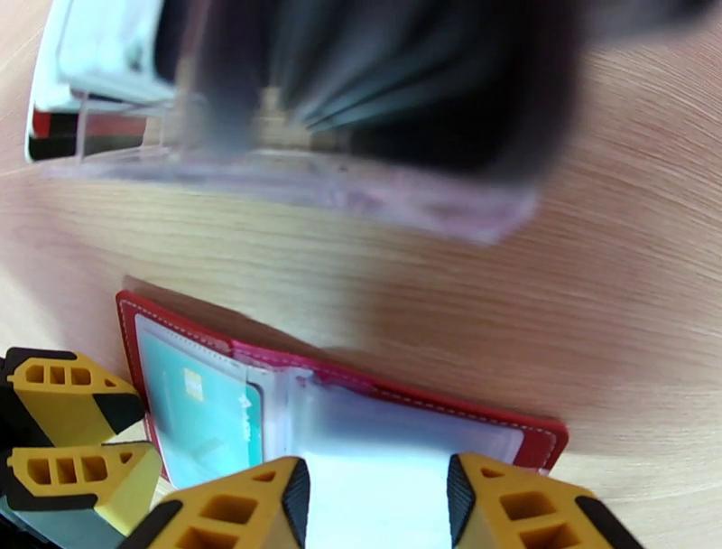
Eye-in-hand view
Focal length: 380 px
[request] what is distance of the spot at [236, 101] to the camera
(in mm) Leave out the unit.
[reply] 90
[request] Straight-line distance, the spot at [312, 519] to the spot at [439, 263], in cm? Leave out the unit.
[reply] 10.8
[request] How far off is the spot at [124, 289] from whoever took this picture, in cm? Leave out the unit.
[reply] 12.3
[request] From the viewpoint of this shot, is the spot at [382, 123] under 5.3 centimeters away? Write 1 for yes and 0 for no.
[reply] 0
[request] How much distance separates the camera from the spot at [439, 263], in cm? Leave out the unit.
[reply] 8.9
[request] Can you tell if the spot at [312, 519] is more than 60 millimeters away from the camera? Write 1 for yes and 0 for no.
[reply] 1
